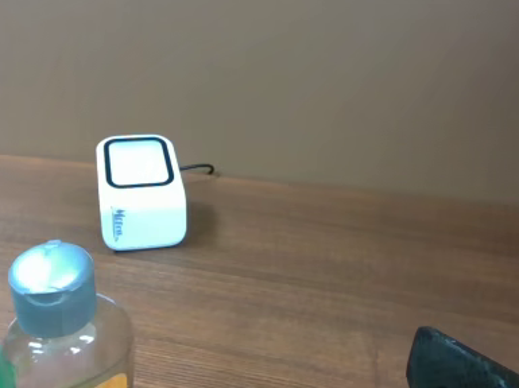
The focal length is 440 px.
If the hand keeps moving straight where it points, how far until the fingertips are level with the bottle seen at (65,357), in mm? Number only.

54

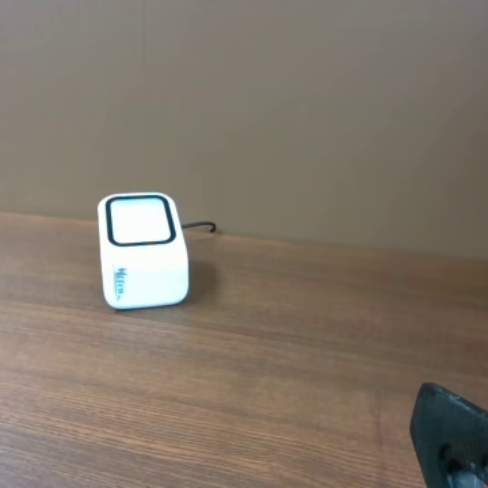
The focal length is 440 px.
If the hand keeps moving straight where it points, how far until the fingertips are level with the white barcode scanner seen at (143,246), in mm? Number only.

349

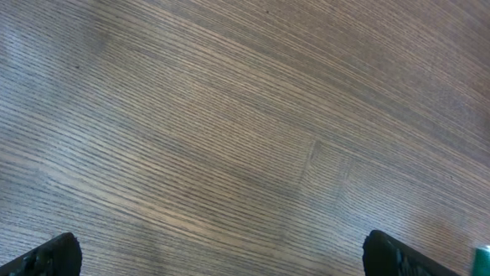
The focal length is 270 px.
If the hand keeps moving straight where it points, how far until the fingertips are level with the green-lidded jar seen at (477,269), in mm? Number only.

105

